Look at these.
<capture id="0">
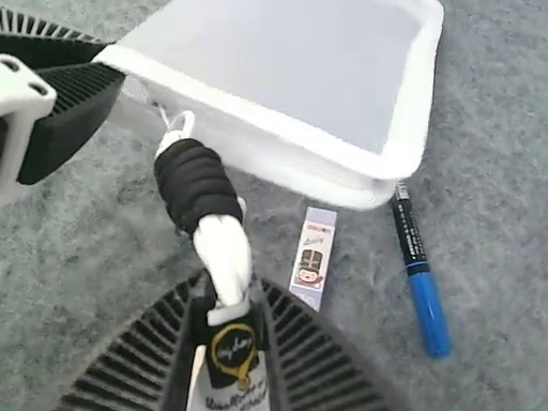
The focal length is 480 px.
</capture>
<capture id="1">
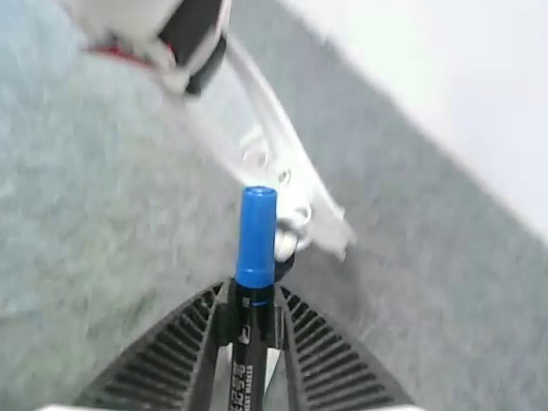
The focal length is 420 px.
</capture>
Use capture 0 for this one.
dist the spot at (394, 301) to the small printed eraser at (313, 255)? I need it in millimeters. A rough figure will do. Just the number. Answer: 49
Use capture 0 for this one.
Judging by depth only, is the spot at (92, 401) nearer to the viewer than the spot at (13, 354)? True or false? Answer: True.
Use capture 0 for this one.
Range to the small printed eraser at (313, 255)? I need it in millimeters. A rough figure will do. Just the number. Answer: 237
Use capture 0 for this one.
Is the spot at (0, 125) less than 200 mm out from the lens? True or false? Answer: True.
